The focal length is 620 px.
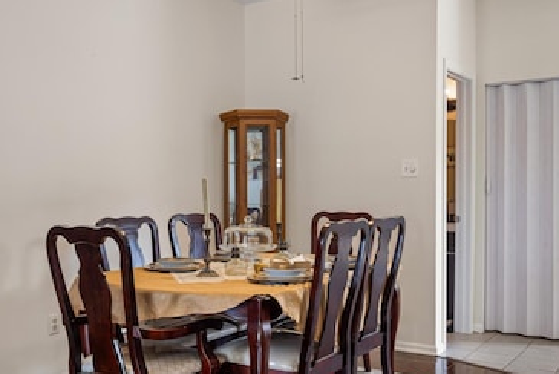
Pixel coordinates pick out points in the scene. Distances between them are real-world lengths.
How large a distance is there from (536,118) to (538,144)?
8.0 inches

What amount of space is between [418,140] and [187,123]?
1.66 m

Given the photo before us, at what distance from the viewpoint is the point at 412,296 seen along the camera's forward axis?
4.37 metres

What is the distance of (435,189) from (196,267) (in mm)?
2023

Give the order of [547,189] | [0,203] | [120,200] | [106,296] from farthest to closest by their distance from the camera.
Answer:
[547,189] > [120,200] > [0,203] > [106,296]

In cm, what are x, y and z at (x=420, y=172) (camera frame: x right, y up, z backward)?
(97, 10, -430)

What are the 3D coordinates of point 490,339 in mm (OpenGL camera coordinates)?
(1614, -1167, -4774)

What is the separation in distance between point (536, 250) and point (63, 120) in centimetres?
364

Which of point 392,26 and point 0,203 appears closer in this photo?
point 0,203

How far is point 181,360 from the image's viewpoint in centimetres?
242

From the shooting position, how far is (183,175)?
4523 mm

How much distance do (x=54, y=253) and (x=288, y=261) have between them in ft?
3.43

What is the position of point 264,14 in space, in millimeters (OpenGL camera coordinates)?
(-127, 1397, -5061)

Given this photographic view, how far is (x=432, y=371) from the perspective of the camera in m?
3.84

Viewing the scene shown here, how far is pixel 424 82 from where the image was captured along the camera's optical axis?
4.30 metres

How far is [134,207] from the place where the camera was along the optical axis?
4.09 m

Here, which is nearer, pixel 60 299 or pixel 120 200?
pixel 60 299

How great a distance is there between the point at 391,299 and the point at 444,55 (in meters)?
2.05

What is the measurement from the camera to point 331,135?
4715 millimetres

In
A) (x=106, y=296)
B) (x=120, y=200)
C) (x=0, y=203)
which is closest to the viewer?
(x=106, y=296)

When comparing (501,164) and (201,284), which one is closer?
(201,284)

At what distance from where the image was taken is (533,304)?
491 centimetres

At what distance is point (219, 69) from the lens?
4.90 meters
